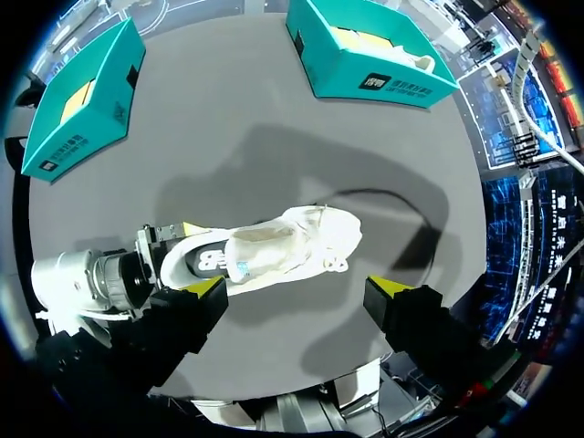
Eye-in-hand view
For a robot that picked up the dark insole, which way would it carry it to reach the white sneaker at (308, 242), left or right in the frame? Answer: right
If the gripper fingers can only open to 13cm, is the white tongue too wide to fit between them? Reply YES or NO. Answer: NO
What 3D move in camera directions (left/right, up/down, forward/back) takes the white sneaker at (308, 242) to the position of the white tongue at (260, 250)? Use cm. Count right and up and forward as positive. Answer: [-5.8, -0.7, -2.2]
